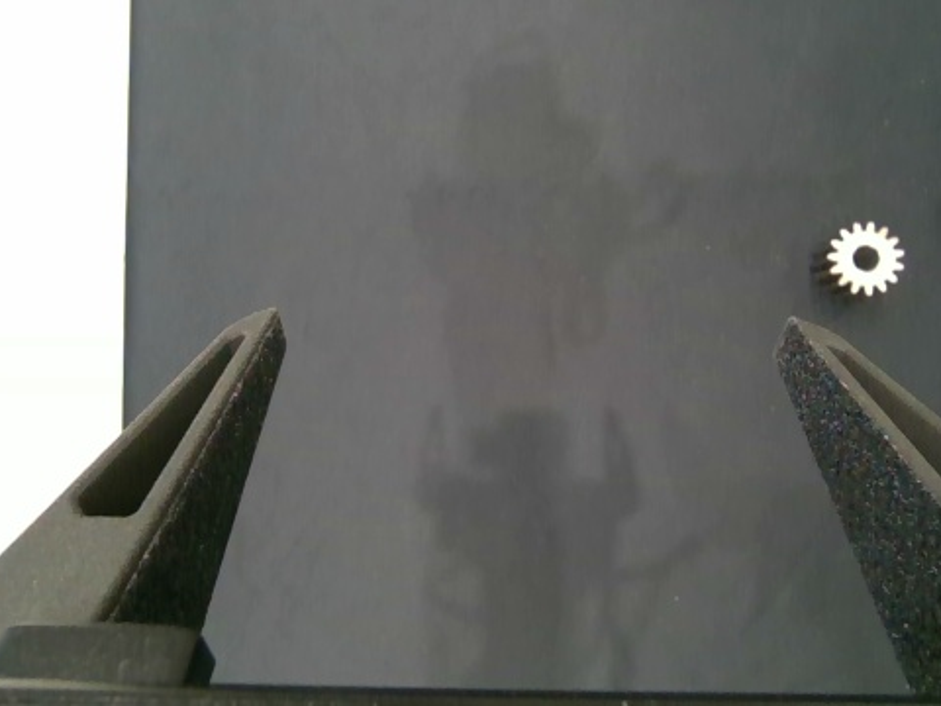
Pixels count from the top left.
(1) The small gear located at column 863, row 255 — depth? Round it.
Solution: The camera is 0.37 m from the small gear located at column 863, row 255.
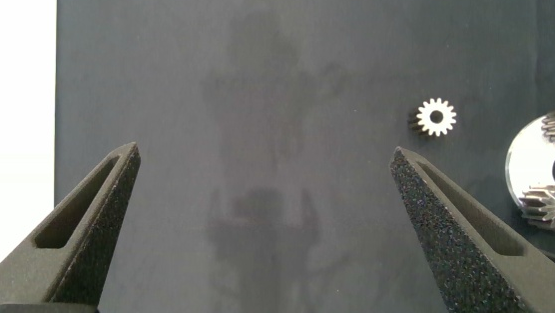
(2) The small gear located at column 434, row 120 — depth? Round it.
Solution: The camera is 0.37 m from the small gear located at column 434, row 120.
